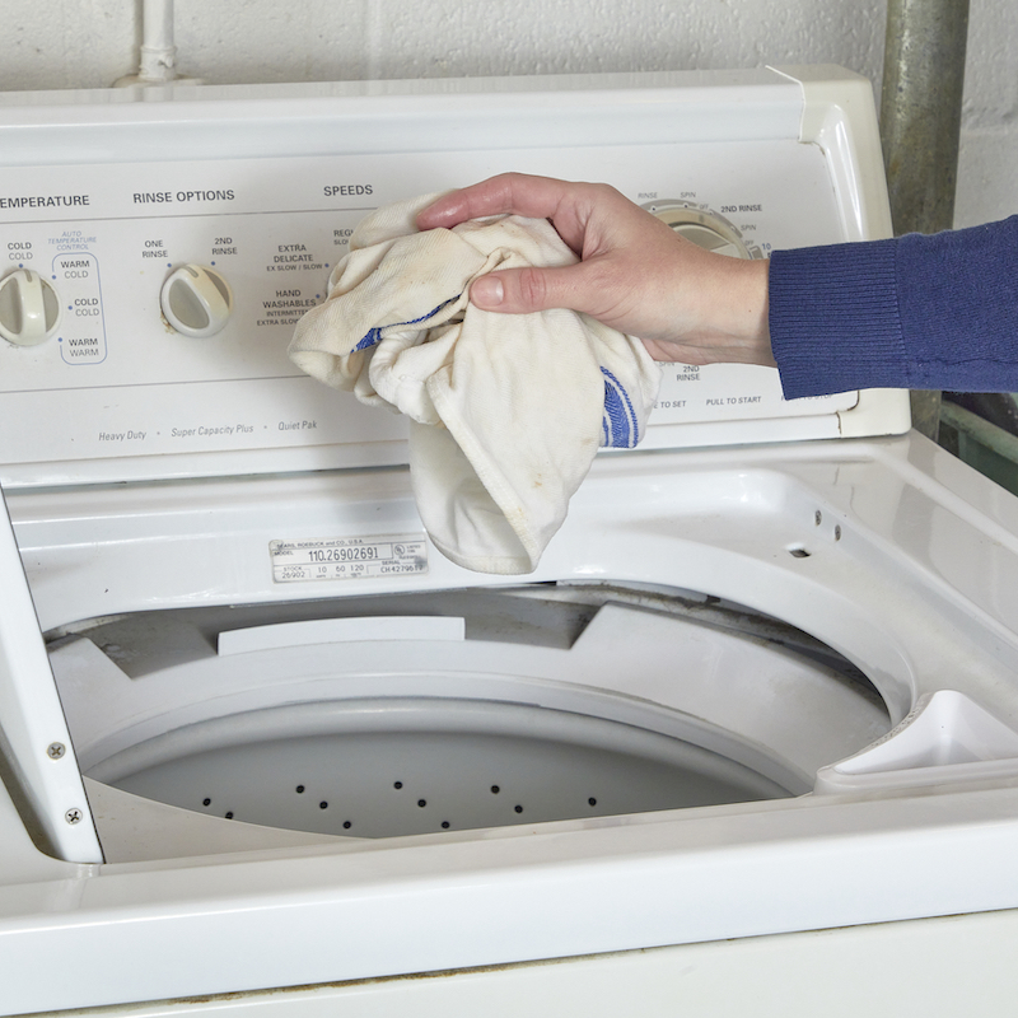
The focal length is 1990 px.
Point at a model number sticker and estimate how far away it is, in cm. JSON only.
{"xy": [348, 557], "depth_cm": 103.8}
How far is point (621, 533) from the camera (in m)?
1.044
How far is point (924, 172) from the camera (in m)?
1.277
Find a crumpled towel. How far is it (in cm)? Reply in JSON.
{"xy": [477, 377], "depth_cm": 90.0}
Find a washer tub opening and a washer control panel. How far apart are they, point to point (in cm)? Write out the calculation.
Washer tub opening: pixel (458, 706), depth ≈ 106.1 cm
Washer control panel: pixel (201, 300), depth ≈ 101.7 cm
Gap in the image plane ≈ 25.0 cm
Depth gap = 106.1 - 101.7 = 4.4 cm
Straight-line distance = √(gap in the image plane² + depth gap²) = √(25.0² + 4.4²) = 25.4 cm
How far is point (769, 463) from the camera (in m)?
1.075
